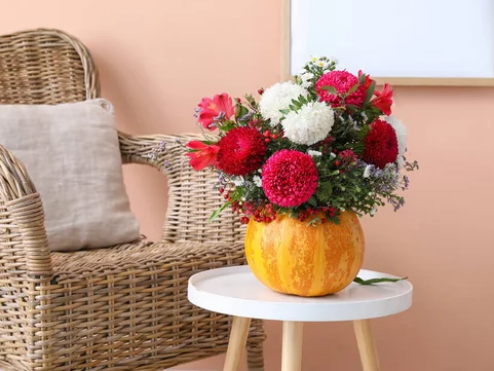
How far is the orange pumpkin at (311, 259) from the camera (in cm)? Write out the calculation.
Edge pixels: (245, 252), (364, 252)
Physical size ≈ 20.6 cm
Apparent size = 364 - 245 = 119 px
Focal length ≈ 1380 px
Depth = focal length · physical size / apparent size = 1380 · 20.6 / 119 = 238.9 cm
